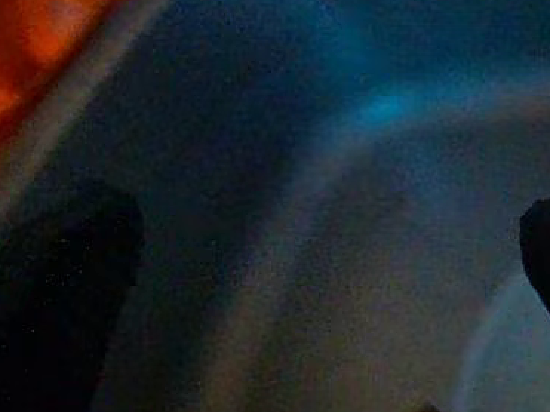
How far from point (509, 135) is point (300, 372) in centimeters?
19.3 centimeters
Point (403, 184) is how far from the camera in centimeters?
39.1 centimeters
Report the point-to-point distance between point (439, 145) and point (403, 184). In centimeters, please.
3.5 centimeters
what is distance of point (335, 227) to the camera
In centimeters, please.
40.4 centimeters
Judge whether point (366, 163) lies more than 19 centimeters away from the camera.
yes
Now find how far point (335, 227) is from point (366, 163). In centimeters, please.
5.1 centimeters
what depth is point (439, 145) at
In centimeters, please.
38.8 centimeters
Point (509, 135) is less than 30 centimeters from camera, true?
no
